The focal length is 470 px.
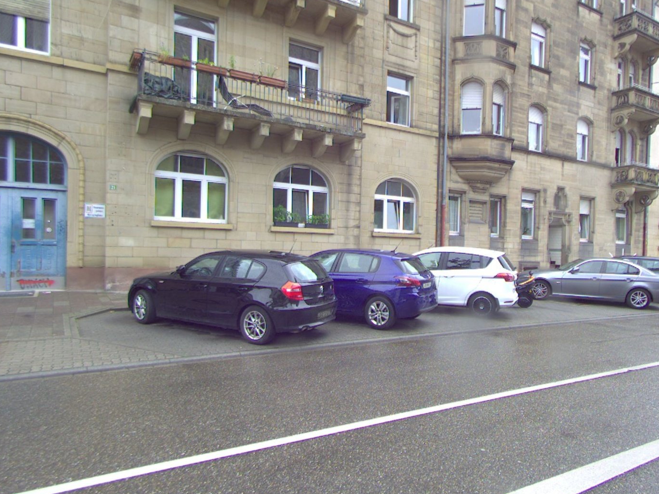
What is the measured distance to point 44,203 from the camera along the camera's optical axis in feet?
39.4

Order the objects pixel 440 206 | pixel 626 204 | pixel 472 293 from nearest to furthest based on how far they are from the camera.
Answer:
pixel 472 293 < pixel 440 206 < pixel 626 204

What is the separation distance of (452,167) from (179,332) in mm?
13290

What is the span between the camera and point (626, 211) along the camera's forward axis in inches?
967

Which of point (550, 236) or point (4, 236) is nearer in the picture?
point (4, 236)

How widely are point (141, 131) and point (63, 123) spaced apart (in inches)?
69.4

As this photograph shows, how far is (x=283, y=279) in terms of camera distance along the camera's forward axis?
7.48 metres

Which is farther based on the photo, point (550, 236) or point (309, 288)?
point (550, 236)

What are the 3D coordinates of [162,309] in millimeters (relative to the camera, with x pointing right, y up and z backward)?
(-2978, -1080, -8559)

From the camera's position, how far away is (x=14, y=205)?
11.7 m

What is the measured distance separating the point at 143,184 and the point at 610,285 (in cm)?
1369

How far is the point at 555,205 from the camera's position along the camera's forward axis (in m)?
21.9

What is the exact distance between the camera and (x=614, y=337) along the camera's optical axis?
8.59 meters

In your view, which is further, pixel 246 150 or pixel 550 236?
pixel 550 236

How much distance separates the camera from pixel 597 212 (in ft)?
75.8

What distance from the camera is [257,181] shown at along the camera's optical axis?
13.9 m

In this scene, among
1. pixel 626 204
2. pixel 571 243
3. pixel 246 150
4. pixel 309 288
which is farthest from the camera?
pixel 626 204

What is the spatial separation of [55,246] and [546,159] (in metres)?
19.4

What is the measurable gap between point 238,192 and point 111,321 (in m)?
5.86

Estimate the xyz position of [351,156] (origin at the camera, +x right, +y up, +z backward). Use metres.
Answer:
(0.73, 2.86, -15.51)

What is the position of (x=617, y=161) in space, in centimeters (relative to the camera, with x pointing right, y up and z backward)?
(1512, 430, -2414)

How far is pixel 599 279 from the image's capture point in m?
14.0

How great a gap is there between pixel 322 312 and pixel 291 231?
6737 millimetres
